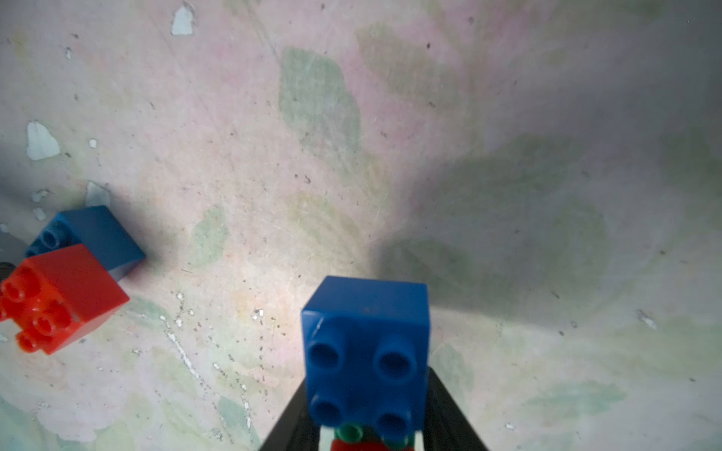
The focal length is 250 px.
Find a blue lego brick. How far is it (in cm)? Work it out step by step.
Position in the image: (364, 320)
Opposite edges: (304, 355), (427, 361)
Apparent size = √((427 − 304)² + (361 − 355)²) = 123 px
Physical size ≈ 3.2 cm
Depth = focal length × physical size ÷ apparent size = 250 × 3.2 ÷ 123 = 6.5 cm
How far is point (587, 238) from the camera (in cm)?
10.5
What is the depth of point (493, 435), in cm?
13.6
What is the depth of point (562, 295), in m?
0.112
